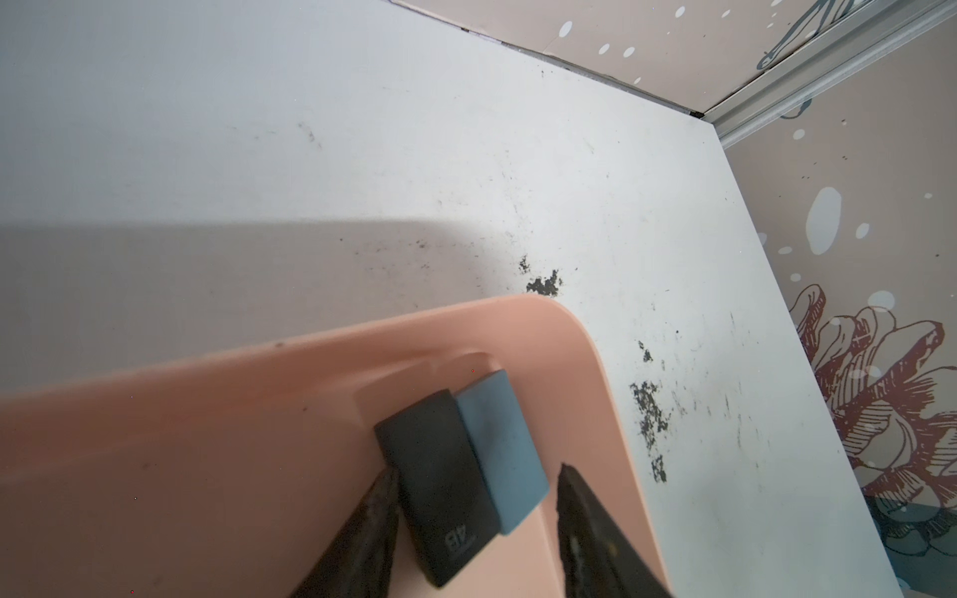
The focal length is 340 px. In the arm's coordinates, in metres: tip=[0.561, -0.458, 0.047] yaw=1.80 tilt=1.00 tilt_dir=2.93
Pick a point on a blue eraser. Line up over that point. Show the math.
Blue eraser: at (499, 439)
Where the gripper would land: (459, 479)
Error right in the picture ≈ 0.016 m
Error up in the picture ≈ 0.011 m
Picture right, in the arm's axes = (cos(yaw), sin(yaw)) = (cos(1.80), sin(1.80)) = (-0.227, 0.974)
Picture up, in the arm's axes = (-sin(yaw), cos(yaw)) = (-0.974, -0.227)
Move = error right × picture right + error up × picture up = 0.016 × (-0.227, 0.974) + 0.011 × (-0.974, -0.227) = (-0.014, 0.013) m
Target = tip + move = (0.561, -0.458) + (-0.014, 0.013) = (0.547, -0.445) m
Length of the move = √((-0.014)² + 0.013²) = 0.019 m
Lined up before the move (within 0.02 m)? 0.019 < 0.02, so yes
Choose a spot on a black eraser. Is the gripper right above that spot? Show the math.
Black eraser: at (439, 477)
Where the gripper would land: (459, 479)
Error right in the picture ≈ -0.006 m
Error up in the picture ≈ 0.001 m
Picture right, in the arm's axes = (cos(yaw), sin(yaw)) = (cos(1.80), sin(1.80)) = (-0.227, 0.974)
Picture up, in the arm's axes = (-sin(yaw), cos(yaw)) = (-0.974, -0.227)
Move = error right × picture right + error up × picture up = -0.006 × (-0.227, 0.974) + 0.001 × (-0.974, -0.227) = (0.000, -0.006) m
Target = tip + move = (0.561, -0.458) + (0.000, -0.006) = (0.561, -0.464) m
Length of the move = √(0.000² + (-0.006)²) = 0.006 m
Lined up (within 0.02 m)? 0.006 < 0.02, so yes
